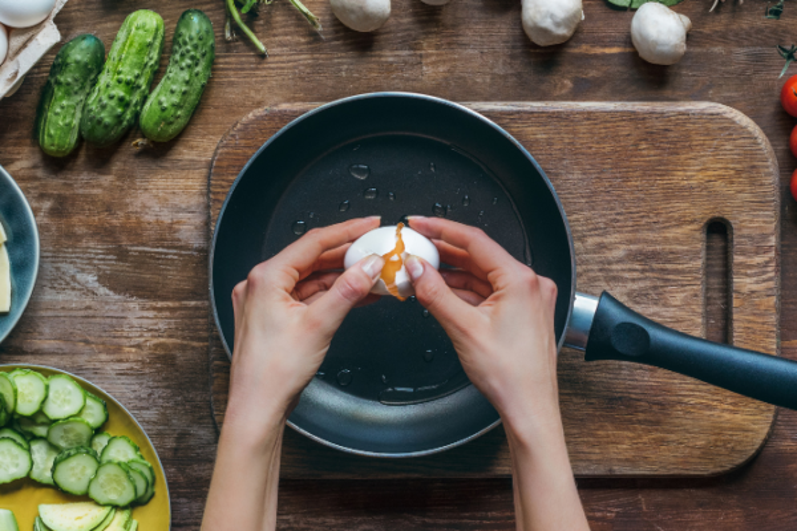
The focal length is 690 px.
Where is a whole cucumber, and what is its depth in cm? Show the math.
Location: (124, 78)
Edges: (96, 144), (153, 11)
Size in pixels = sqrt((153 - 96)^2 + (144 - 11)^2) = 145 px
Actual size: about 10.8 cm
Depth = focal length * actual size / size in pixels = 690 * 10.8 / 145 = 51.4 cm
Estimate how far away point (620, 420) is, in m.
0.515
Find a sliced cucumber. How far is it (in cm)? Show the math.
Location: (75, 470)
Edges: (63, 490), (89, 448)
Size in pixels = sqrt((89 - 63)^2 + (490 - 448)^2) = 49 px
Actual size: about 3.6 cm
Depth = focal length * actual size / size in pixels = 690 * 3.6 / 49 = 50.7 cm
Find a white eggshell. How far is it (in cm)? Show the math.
Location: (385, 246)
Edges: (347, 251), (439, 258)
Size in pixels = sqrt((439 - 347)^2 + (258 - 251)^2) = 92 px
Actual size: about 6.1 cm
Depth = focal length * actual size / size in pixels = 690 * 6.1 / 92 = 45.8 cm
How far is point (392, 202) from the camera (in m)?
0.521
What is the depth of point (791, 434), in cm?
53.0
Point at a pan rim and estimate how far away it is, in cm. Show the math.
Location: (412, 97)
Edges: (327, 445), (441, 100)
Size in pixels = sqrt((441 - 327)^2 + (445 - 100)^2) = 363 px
Actual size: about 25.3 cm
Depth = focal length * actual size / size in pixels = 690 * 25.3 / 363 = 48.1 cm
